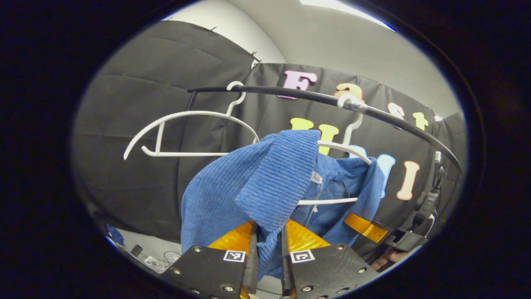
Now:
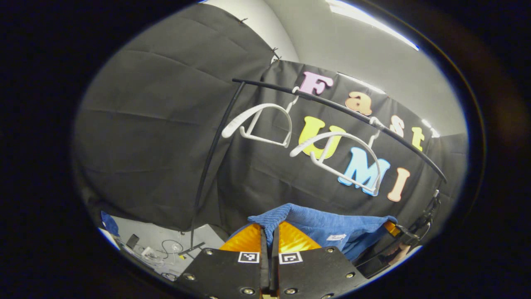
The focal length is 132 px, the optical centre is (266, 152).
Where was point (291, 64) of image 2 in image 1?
[271, 65]
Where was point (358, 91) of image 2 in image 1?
[346, 82]
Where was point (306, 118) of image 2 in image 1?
[292, 120]
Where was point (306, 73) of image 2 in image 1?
[287, 72]
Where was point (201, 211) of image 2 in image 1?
hidden
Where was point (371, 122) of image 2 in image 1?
[342, 102]
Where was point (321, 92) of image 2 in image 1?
[305, 89]
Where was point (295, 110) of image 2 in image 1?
[281, 113]
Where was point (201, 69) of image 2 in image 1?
[176, 85]
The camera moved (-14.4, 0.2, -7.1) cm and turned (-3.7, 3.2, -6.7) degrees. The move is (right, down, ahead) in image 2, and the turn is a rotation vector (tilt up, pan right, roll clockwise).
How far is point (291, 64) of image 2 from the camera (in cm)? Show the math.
Same point in image 1: (271, 65)
Lens distortion: too large to triangulate
Depth ≈ 102.7 cm
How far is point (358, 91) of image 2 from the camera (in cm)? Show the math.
Same point in image 1: (346, 82)
Lens distortion: too large to triangulate
Depth ≈ 81.2 cm
